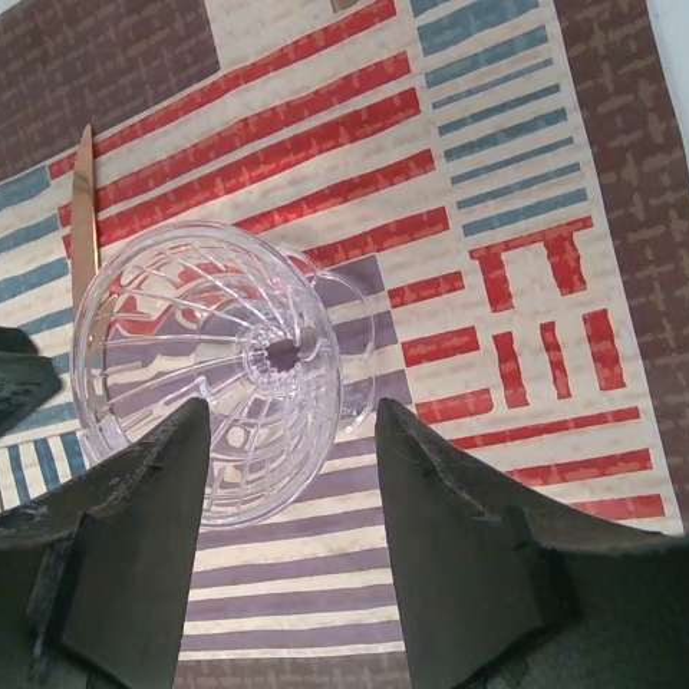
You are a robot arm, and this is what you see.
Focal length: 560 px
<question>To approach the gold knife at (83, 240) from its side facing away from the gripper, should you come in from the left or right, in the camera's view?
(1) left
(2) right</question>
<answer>(1)</answer>
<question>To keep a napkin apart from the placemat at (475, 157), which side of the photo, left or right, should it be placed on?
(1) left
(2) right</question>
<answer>(1)</answer>
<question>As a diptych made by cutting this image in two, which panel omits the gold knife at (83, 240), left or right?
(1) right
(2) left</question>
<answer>(1)</answer>
